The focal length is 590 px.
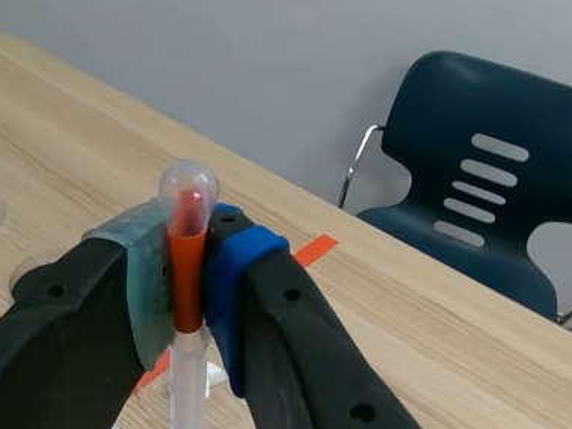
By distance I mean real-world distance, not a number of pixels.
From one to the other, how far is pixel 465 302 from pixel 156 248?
0.531 meters

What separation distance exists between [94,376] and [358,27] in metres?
1.213

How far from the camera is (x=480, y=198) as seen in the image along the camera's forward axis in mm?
1253

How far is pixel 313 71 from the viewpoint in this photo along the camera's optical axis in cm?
126.6

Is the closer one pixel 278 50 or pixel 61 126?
pixel 61 126

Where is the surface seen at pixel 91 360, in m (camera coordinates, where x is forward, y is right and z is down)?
(0.088, -0.030, 0.022)

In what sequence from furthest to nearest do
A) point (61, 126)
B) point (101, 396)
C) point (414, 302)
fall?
point (61, 126), point (414, 302), point (101, 396)

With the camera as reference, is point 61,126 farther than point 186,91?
No

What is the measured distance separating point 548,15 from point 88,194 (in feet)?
3.370

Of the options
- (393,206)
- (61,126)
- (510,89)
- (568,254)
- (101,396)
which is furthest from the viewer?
(568,254)

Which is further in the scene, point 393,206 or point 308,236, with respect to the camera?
point 393,206

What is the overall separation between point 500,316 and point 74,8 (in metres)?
1.003

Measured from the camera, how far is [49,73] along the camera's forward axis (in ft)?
2.714

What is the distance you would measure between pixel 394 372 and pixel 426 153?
79.8 cm

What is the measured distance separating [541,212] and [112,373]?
4.065 ft

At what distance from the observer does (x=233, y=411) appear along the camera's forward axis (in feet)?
1.357

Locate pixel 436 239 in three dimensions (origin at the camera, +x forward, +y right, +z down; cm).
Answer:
(126.9, 31.6, 5.3)

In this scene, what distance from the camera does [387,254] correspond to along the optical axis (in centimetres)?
63.4

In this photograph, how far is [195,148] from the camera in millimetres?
733

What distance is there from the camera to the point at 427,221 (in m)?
1.315

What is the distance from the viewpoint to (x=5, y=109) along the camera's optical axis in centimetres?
70.8

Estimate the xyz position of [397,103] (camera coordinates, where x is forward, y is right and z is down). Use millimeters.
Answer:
(1177, 217, -218)

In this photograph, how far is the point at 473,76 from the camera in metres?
1.149
